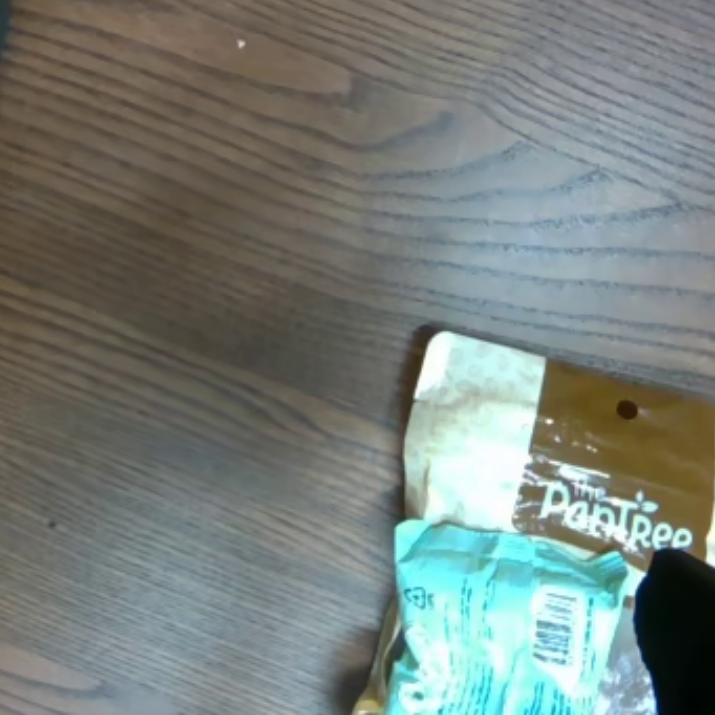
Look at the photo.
Q: If the gripper moves 20 centimetres in the direction it points, is it still short of the packet at pixel (510, 607), or not?
A: Nope.
Q: Side offset from my fingertips to the packet at pixel (510, 607)?
A: Right: 7.3 centimetres.
